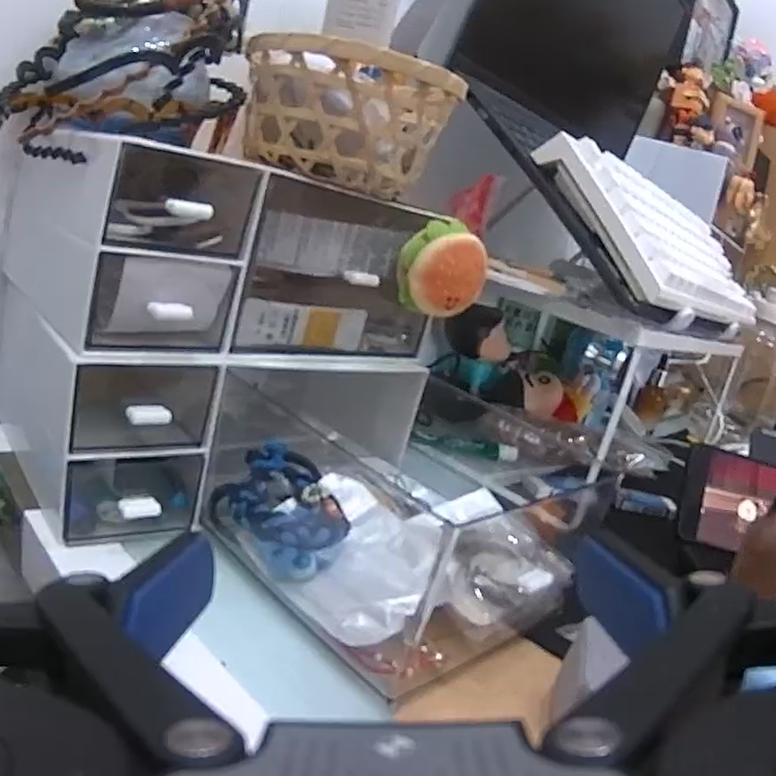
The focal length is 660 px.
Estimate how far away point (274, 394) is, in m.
0.33
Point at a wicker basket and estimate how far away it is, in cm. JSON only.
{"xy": [351, 121], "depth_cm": 27.8}
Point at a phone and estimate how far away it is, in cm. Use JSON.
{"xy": [731, 501], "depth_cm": 43.5}
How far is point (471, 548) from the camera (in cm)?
30.8
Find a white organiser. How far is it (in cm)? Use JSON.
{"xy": [42, 282], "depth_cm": 28.0}
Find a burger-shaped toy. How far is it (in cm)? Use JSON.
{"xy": [445, 268], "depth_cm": 33.9}
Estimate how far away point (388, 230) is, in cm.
34.7
